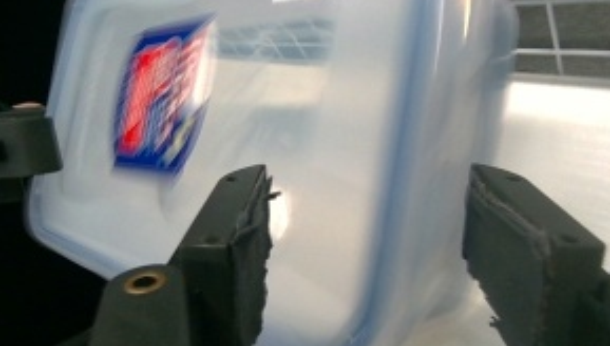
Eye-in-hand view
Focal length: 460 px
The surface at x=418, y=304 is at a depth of 15 cm.
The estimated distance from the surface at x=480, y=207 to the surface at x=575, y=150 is 10 cm.
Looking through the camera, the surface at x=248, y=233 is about 8 cm away.
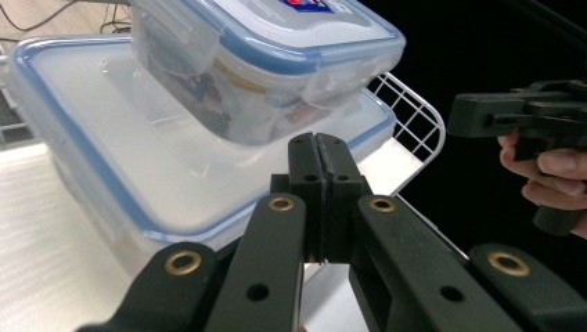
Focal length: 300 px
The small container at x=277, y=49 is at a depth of 10 cm.
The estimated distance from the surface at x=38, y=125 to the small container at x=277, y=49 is 9 cm.
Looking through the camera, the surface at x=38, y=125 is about 11 cm away.
